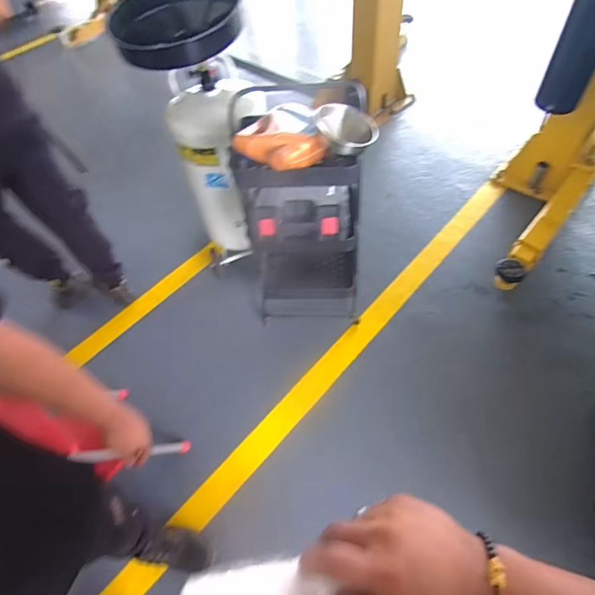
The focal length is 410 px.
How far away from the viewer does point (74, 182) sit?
1.62 m

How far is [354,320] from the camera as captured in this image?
1737mm

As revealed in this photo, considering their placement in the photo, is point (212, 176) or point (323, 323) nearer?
point (212, 176)

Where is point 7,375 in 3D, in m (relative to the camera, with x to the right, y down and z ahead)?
(-0.378, 0.102, 0.533)

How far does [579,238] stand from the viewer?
183.0 centimetres

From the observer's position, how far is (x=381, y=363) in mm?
1747

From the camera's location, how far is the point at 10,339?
0.53 meters

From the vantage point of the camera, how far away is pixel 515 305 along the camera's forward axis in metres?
1.66

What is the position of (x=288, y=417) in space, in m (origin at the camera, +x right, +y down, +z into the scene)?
(-0.036, 0.485, 1.651)

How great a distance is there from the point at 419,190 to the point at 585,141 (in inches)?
28.97

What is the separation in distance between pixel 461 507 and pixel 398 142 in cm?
191.8

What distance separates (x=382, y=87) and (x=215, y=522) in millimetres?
2414

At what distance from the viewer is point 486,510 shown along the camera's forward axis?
152.0 centimetres

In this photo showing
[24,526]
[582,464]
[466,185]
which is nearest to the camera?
[24,526]

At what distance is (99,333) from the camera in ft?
5.90

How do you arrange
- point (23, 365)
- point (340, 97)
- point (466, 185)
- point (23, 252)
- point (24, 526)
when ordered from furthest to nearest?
point (340, 97) > point (466, 185) > point (23, 252) > point (24, 526) > point (23, 365)

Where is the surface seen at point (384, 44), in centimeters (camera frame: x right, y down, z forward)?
(47.1, -136.7, 220.4)

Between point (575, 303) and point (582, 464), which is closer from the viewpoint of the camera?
point (582, 464)

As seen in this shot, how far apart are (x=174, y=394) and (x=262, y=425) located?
1.298 feet

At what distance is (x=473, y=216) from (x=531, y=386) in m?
0.85

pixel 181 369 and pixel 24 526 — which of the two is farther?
pixel 181 369

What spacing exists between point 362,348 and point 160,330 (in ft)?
2.93

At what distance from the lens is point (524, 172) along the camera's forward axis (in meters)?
2.04
